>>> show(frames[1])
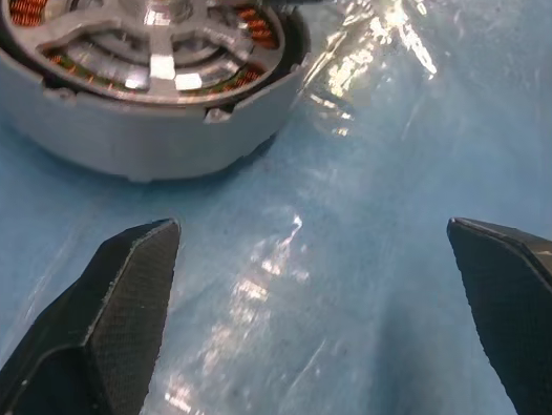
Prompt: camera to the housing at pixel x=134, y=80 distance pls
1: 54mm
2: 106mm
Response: 2

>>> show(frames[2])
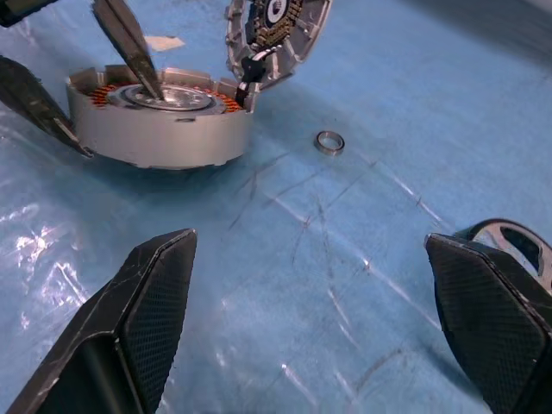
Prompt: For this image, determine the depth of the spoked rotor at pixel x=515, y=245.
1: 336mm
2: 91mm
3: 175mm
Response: 3

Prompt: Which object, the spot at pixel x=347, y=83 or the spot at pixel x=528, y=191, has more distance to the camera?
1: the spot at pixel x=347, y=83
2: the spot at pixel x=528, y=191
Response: 1

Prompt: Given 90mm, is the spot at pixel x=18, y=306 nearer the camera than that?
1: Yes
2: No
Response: 2

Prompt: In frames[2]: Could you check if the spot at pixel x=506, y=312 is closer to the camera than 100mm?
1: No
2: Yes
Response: 2

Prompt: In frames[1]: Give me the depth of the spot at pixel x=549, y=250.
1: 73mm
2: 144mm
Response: 1

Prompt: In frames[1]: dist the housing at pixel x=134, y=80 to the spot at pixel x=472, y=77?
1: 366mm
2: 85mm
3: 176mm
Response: 3

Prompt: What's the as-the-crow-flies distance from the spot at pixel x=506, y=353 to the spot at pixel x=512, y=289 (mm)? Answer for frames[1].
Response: 13mm.

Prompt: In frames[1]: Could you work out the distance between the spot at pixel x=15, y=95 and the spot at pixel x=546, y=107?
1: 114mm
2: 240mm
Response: 2

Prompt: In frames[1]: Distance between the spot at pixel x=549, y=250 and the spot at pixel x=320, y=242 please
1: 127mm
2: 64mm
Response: 2

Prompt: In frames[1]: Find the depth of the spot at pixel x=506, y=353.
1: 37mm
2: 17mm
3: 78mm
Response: 3

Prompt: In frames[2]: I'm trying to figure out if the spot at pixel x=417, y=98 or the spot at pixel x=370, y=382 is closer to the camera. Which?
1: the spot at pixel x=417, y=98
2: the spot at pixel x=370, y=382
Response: 2

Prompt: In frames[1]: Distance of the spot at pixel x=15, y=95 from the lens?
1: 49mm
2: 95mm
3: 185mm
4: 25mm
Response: 2

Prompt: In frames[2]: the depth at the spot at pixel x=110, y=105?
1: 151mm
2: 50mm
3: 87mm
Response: 1

